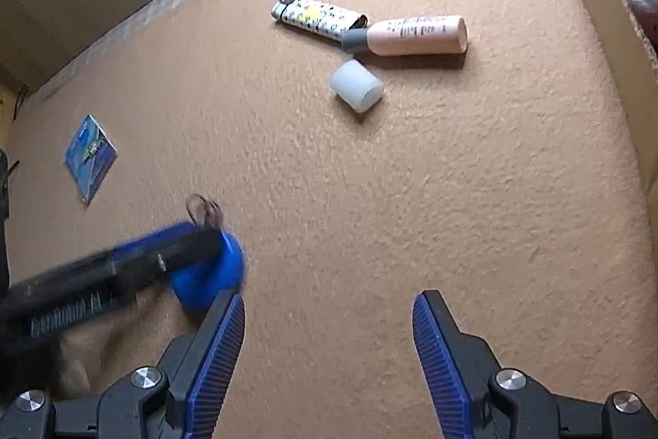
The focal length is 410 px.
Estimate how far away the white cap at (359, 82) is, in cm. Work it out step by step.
True span ≈ 2.3 cm
Edges: (342, 102), (370, 72)
Span in the image = √((370 - 342)² + (102 - 72)²) = 41 px
Distance from the camera = focal length · true span / span in the image = 410 · 2.3 / 41 = 23.0 cm
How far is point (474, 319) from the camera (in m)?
0.16
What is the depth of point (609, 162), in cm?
15.1
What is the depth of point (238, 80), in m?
0.29
